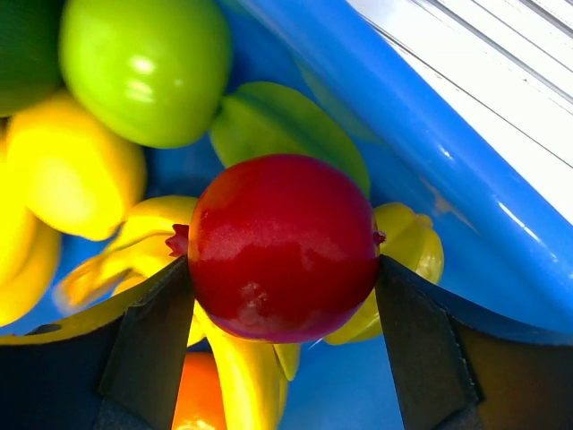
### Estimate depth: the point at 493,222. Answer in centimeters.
10 cm

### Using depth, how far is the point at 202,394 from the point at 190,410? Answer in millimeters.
12 mm

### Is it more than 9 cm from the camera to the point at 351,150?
yes

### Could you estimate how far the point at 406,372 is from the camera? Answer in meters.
0.11 m

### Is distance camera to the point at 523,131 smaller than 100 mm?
no

